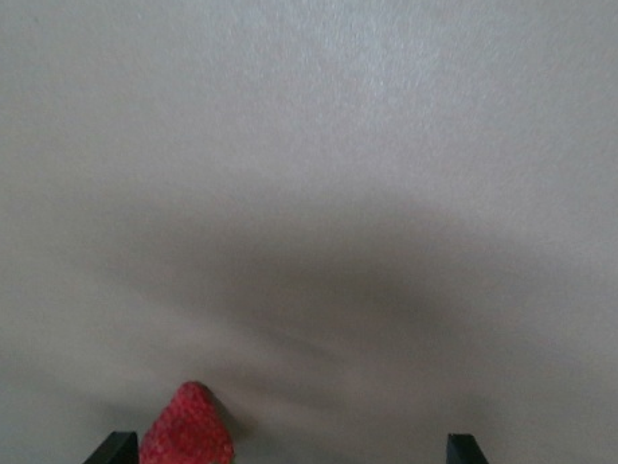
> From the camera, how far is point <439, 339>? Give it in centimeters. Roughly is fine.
17 centimeters or so.
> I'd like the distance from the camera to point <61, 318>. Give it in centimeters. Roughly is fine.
Close to 18 centimeters.
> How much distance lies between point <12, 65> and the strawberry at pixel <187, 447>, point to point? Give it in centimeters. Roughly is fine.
Around 14 centimeters.
